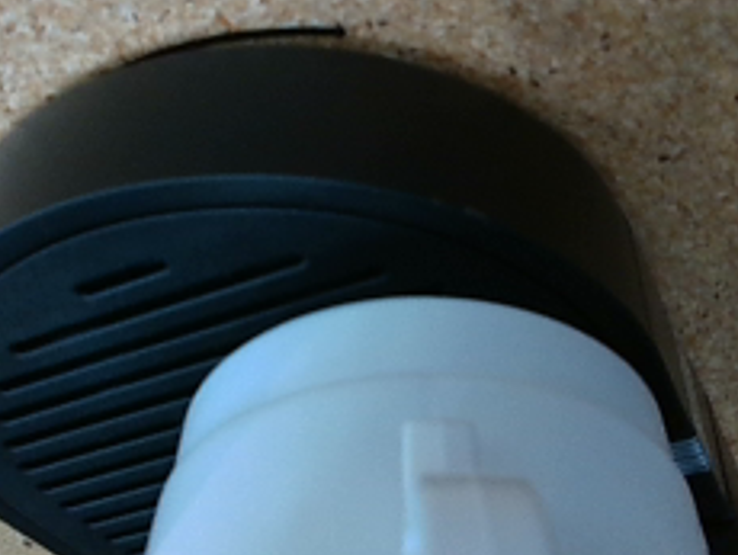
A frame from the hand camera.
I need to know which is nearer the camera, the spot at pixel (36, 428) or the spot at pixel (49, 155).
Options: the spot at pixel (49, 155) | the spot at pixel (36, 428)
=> the spot at pixel (49, 155)
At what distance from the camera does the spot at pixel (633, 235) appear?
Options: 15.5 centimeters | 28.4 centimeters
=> 15.5 centimeters
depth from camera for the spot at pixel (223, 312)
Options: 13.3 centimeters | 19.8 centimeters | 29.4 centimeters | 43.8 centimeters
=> 13.3 centimeters
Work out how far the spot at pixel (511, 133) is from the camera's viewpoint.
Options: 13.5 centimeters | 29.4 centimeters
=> 13.5 centimeters
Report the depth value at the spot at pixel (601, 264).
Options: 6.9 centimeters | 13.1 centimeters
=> 13.1 centimeters
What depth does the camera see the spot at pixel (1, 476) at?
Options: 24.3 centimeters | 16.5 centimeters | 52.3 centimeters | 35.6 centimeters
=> 16.5 centimeters
